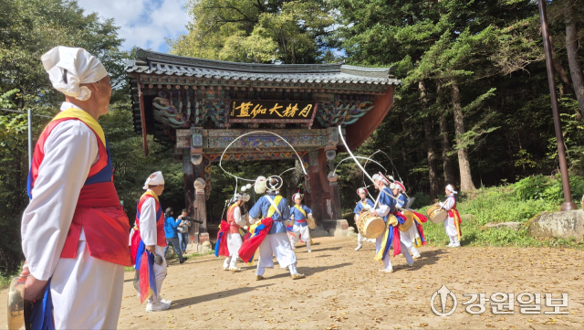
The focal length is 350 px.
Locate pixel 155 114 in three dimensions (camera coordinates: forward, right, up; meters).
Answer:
(12.24, -4.83, 1.78)

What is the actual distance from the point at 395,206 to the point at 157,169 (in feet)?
50.3

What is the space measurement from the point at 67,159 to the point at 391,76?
12.6 meters

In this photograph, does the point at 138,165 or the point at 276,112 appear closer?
the point at 276,112

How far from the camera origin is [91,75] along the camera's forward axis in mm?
1946

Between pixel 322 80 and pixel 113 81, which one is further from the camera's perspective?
pixel 113 81

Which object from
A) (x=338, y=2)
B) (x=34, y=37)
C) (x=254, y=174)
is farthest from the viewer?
(x=254, y=174)

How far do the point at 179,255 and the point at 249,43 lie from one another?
12.8m

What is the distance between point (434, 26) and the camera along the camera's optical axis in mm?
15242

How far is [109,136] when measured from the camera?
1792 cm

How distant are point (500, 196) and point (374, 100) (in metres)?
6.10

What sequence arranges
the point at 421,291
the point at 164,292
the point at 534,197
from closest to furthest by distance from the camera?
the point at 421,291 < the point at 164,292 < the point at 534,197

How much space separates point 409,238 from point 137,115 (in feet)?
34.7

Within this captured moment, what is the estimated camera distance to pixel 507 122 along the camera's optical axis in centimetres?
1711

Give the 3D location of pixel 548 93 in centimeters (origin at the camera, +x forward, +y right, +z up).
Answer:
(1659, 1232, 341)

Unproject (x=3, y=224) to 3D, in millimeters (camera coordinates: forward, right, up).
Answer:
(12406, -10353, -2126)

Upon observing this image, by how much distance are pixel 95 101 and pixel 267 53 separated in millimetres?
18101

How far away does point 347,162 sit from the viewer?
18.4 m

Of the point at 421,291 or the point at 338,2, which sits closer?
the point at 421,291

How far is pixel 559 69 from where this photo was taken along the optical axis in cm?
1516

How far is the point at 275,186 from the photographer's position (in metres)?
7.21

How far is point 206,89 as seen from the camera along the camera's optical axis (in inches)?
446

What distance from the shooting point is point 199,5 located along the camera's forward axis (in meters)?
21.8
